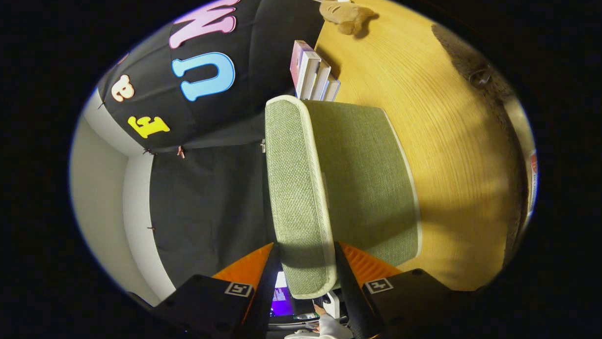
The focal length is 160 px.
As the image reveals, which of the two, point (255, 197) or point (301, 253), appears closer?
point (301, 253)

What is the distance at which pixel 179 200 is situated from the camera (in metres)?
0.934

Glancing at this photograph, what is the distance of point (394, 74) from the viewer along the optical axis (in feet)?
0.615

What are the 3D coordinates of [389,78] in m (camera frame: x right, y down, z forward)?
(0.148, -0.183, 0.203)

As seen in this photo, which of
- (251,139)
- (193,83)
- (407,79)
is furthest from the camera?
(251,139)

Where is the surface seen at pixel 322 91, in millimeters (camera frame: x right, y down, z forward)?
(57, -247, 390)

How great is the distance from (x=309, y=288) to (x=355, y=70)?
1.451 feet

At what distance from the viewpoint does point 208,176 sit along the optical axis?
101.7 cm

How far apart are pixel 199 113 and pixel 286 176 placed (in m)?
1.004

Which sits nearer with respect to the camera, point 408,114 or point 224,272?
point 224,272

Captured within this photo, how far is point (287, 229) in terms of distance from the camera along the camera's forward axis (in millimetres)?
123

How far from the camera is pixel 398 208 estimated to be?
16.2 cm

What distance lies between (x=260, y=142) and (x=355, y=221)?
1088mm

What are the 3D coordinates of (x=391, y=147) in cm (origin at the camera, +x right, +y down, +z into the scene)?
(12.4, -3.7, 19.6)

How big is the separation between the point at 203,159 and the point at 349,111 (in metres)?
1.166

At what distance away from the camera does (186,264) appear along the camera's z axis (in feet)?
2.558

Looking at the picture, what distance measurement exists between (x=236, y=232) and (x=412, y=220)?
103.0 cm

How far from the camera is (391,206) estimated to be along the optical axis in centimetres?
15.9

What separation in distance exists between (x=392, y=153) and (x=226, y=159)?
110.0 cm

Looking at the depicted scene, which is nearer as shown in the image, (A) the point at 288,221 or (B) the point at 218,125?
(A) the point at 288,221

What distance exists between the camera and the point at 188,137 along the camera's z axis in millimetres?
1008

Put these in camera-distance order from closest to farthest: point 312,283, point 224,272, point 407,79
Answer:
point 224,272, point 312,283, point 407,79

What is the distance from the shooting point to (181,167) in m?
1.008
